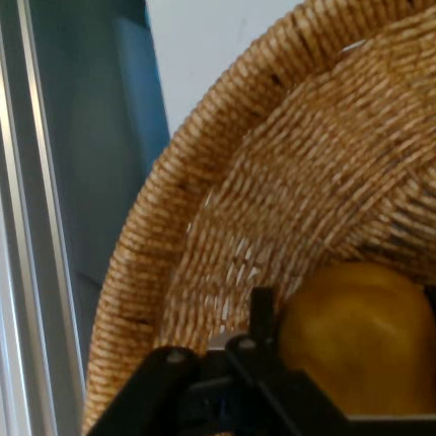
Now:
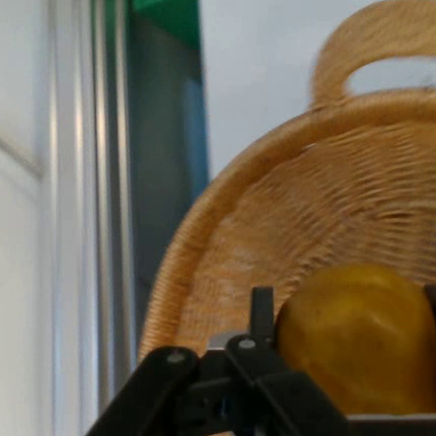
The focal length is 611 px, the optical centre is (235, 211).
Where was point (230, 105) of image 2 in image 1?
[188, 18]
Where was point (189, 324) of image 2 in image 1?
hidden
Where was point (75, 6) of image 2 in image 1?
out of view
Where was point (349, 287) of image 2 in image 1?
moved
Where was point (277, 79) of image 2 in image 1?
out of view
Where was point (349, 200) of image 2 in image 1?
[419, 142]
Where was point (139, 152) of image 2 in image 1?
[63, 112]
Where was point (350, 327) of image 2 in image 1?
moved
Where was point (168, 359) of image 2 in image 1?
on the gripper
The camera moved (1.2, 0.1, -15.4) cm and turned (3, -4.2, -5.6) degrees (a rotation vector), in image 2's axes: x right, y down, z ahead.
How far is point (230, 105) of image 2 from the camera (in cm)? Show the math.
Same point in image 1: (188, 18)
Lens distortion: small
Corrected for the turn = (188, 18) rotated by (-3, 4.2, 5.6) degrees = (250, 52)
Disparity in y = 52 − 105 = -53 px
Pixels from centre = 52 − 211 = -159 px
Depth = (focal length × move down − pixels from centre × move ahead) ÷ disparity = (611 × 0.1 − (-159) × (-15.4)) ÷ (-53) = (61.1 − 2448.6) ÷ (-53) = -2387.5 ÷ (-53) = 45.0 cm
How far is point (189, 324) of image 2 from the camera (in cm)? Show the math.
Same point in image 1: hidden, so can't triangulate
Estimated depth ≈ 36.1 cm
